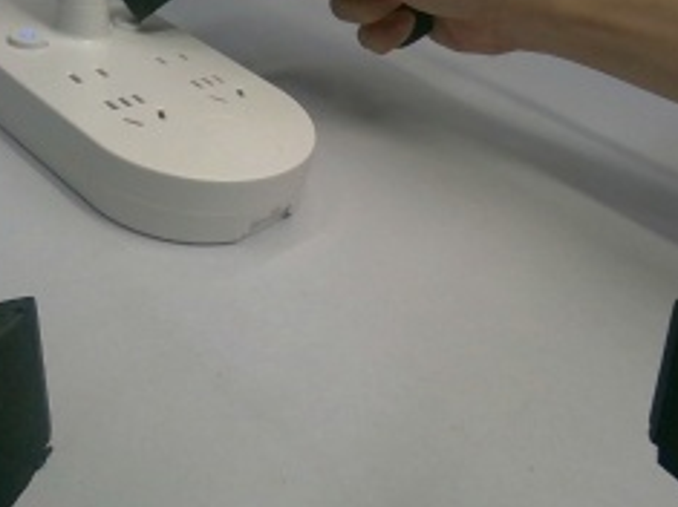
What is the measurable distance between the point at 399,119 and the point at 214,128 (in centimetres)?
15.1

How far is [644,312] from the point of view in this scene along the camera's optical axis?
28.4 centimetres

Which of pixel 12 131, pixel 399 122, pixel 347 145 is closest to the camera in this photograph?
pixel 12 131

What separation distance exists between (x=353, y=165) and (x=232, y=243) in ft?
0.309

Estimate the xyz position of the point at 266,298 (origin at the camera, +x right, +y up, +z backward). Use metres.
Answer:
(-0.027, -0.016, -0.226)

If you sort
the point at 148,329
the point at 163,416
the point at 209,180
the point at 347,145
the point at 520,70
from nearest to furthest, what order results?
the point at 163,416, the point at 148,329, the point at 209,180, the point at 347,145, the point at 520,70

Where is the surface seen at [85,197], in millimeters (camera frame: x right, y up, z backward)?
(-98, 22, -235)

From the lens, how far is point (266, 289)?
229mm

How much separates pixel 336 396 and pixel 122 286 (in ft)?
0.268

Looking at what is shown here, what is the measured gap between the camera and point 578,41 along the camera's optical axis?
30.4 centimetres

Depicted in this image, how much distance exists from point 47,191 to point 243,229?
7.8cm

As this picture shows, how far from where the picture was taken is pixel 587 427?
0.722 feet

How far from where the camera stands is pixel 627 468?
0.211m

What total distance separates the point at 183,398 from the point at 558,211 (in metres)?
0.229

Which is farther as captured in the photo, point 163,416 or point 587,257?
point 587,257

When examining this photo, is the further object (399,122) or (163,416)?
(399,122)

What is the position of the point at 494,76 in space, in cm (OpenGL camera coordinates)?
(11.0, 12.7, -46.2)

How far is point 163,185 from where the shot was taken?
0.717ft

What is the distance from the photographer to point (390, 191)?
0.306 metres

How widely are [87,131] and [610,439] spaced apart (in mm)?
213

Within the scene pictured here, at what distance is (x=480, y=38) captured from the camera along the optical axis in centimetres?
32.2

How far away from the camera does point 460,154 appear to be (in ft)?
1.168

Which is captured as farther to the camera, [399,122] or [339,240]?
[399,122]
